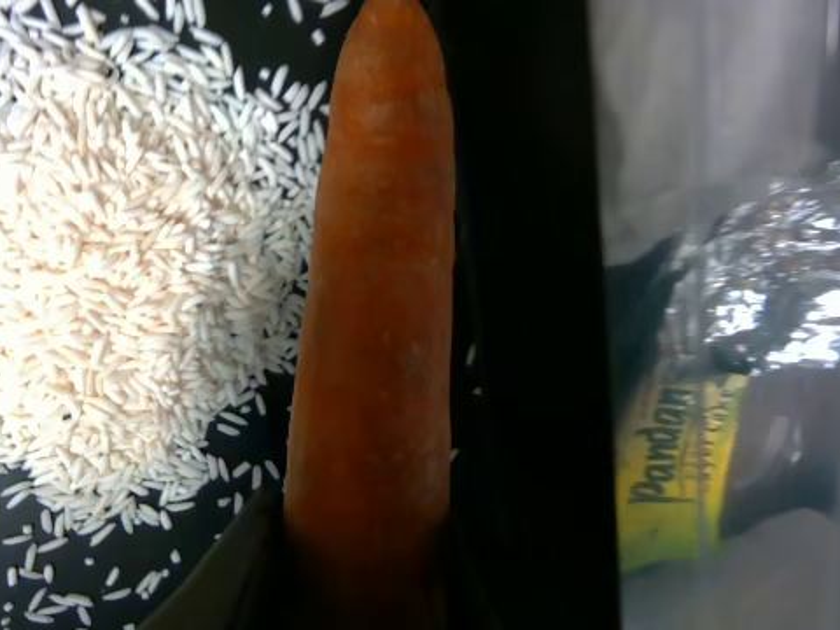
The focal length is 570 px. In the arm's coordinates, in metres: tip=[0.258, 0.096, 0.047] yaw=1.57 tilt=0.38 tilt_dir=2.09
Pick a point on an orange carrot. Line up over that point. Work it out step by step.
Orange carrot: at (368, 482)
Where the gripper would land: (348, 516)
Offset right in the image ≈ -0.002 m
Offset up in the image ≈ 0.015 m
Image right, in the arm's axes = (cos(yaw), sin(yaw)) = (cos(1.57), sin(1.57)) = (0.001, 1.000)
Image up, in the arm's axes = (-sin(yaw), cos(yaw)) = (-1.000, 0.001)
Move = offset right · image right + offset up · image up = -0.002 · (0.001, 1.000) + 0.015 · (-1.000, 0.001) = (-0.015, -0.002) m
Goal = tip + move = (0.258, 0.096) + (-0.015, -0.002) = (0.243, 0.094) m
Length of the move = √((-0.015)² + (-0.002)²) = 0.015 m
Lined up to begin with (within 0.02 m)? 0.015 < 0.02, so yes
